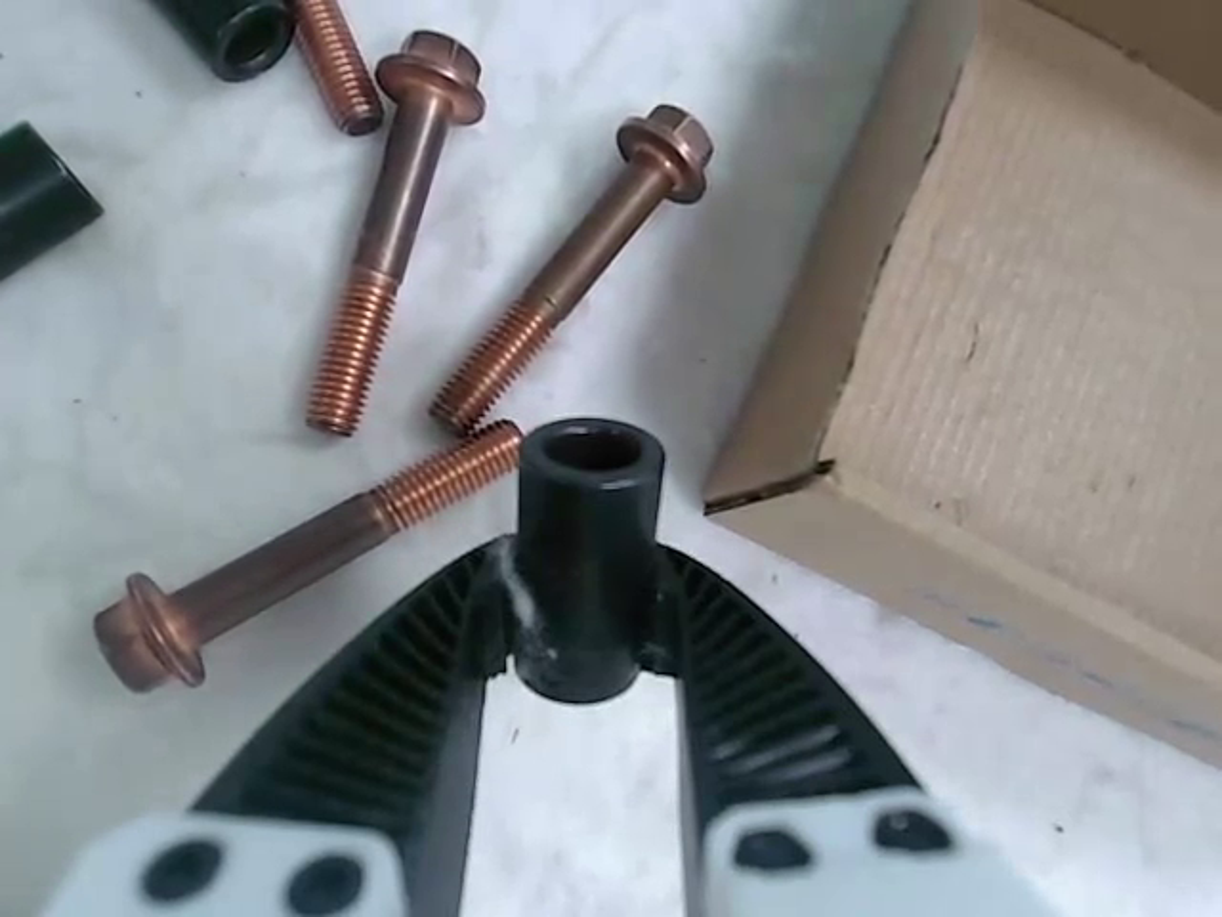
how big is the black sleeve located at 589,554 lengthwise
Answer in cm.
4.3 cm end to end.
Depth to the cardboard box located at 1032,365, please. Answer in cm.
The depth is 21.2 cm.
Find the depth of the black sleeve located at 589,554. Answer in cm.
Roughly 11.9 cm from the viewpoint.
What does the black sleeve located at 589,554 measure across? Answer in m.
0.022 m, roughly.
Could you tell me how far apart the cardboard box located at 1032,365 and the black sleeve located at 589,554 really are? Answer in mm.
That's roughly 145 mm.
